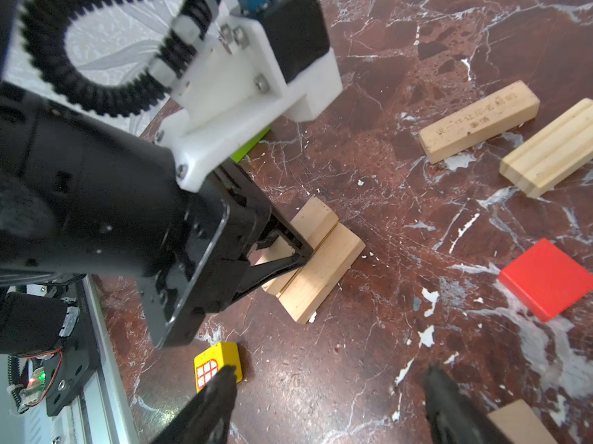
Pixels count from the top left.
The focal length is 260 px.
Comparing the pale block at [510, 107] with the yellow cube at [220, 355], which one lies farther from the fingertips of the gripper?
the pale block
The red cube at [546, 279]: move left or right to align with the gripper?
left
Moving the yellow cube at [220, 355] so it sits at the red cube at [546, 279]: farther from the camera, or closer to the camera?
closer
